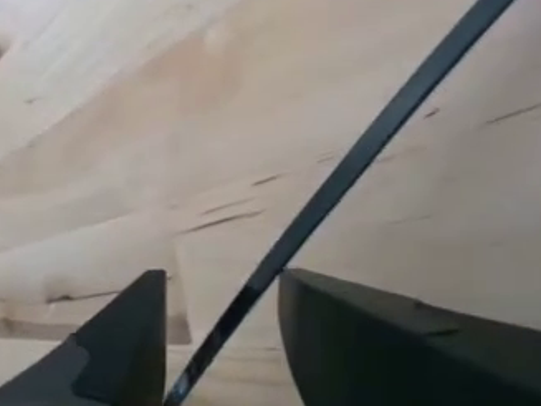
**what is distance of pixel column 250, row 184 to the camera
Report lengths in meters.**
Approx. 0.140 m

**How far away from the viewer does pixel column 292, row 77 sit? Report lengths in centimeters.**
Approx. 12.8 cm

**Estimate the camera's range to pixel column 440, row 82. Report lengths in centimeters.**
Approx. 10.7 cm

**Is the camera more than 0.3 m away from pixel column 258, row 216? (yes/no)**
No

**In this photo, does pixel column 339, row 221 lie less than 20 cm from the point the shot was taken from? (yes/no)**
Yes

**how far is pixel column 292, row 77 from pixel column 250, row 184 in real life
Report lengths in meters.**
Approx. 0.029 m

